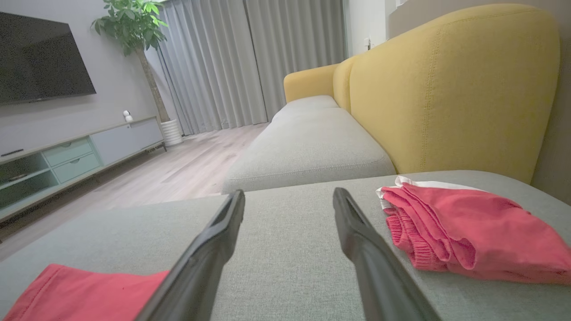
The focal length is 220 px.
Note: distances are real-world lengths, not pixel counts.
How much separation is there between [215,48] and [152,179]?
2.60m

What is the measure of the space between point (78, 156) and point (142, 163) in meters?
0.76

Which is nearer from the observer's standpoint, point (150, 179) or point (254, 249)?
point (254, 249)

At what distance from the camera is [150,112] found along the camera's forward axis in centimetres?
334.6

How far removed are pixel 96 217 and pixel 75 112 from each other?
258.8 centimetres

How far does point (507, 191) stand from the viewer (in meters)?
0.35

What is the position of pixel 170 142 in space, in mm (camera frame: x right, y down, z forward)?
(-1791, -550, 3402)

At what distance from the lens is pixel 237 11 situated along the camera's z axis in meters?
3.29

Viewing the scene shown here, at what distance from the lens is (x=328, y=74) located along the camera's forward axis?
2638 millimetres

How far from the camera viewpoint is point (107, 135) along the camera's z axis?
2.24 metres

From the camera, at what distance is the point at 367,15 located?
78.30 inches

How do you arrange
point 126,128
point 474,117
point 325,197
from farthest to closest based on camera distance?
1. point 126,128
2. point 474,117
3. point 325,197

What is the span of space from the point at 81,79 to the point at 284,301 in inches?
125.57

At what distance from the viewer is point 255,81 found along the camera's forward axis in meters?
3.70

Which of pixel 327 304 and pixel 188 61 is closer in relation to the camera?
pixel 327 304

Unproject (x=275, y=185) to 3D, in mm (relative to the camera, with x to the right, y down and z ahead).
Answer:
(-33, 22, 681)

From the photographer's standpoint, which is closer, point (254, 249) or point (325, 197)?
point (254, 249)

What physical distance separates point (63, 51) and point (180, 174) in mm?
1761

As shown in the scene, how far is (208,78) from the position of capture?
3.74 m

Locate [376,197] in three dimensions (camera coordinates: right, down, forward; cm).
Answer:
(15.7, 3.3, 37.7)

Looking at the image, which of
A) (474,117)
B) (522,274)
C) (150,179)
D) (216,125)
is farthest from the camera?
(216,125)

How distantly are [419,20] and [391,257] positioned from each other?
1479 millimetres

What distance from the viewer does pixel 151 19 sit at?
2856 mm
